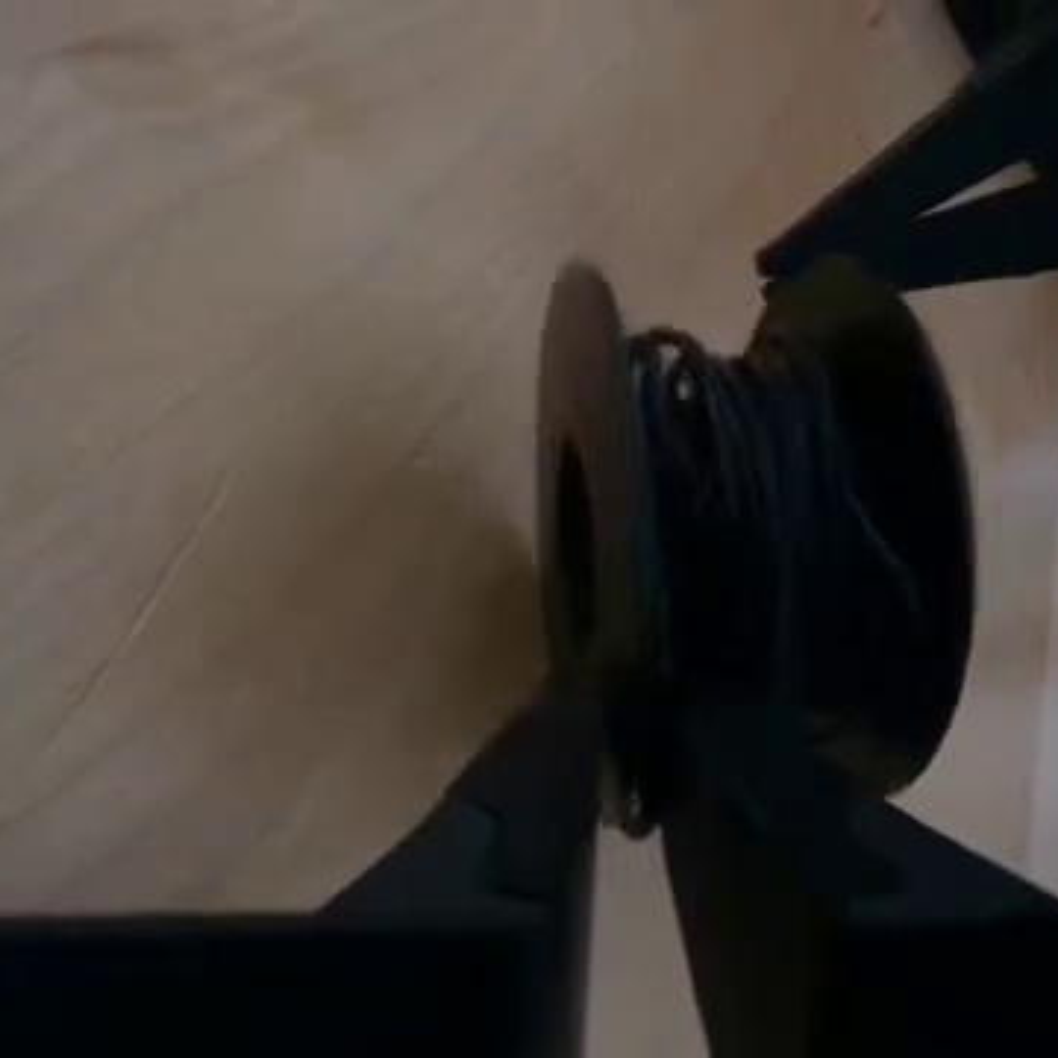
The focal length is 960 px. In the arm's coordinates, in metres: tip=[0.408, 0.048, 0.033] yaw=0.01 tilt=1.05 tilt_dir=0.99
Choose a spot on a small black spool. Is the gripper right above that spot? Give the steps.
Small black spool: at (880, 689)
Where the gripper would land: (627, 702)
Error right in the picture ≈ 0.016 m
Error up in the picture ≈ 0.000 m
Picture right, in the arm's axes = (cos(yaw), sin(yaw)) = (cos(0.01), sin(0.01)) = (1.000, 0.010)
Picture up, in the arm's axes = (-sin(yaw), cos(yaw)) = (-0.010, 1.000)
Move = error right × picture right + error up × picture up = 0.016 × (1.000, 0.010) + 0.000 × (-0.010, 1.000) = (0.016, 0.000) m
New position = tip + move = (0.408, 0.048) + (0.016, 0.000) = (0.424, 0.048) m
Distance to move = √(0.016² + 0.000²) = 0.016 m
Lined up (within 0.02 m)? 0.016 < 0.02, so yes
